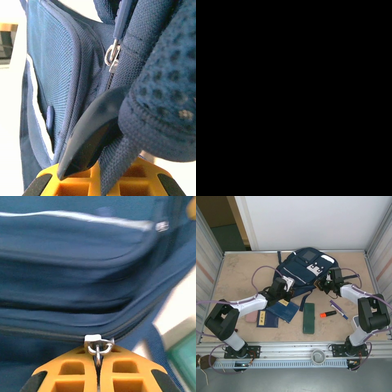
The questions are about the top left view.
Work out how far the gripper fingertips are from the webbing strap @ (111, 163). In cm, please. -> 3.8 cm
